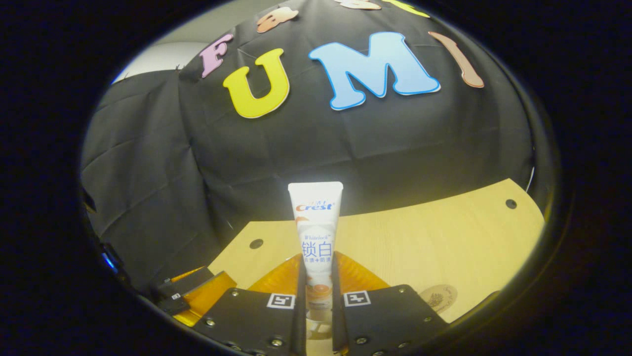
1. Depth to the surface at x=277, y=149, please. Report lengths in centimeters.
The surface at x=277, y=149 sits about 57.7 centimeters away.
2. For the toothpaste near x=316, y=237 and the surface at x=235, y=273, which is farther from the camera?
Probably the surface at x=235, y=273.
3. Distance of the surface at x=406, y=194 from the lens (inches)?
It's about 18.7 inches away.
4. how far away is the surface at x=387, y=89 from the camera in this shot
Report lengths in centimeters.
Its depth is about 35.7 centimeters.
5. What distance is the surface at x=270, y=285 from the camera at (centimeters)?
Its depth is about 8.3 centimeters.
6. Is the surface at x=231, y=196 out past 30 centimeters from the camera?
Yes
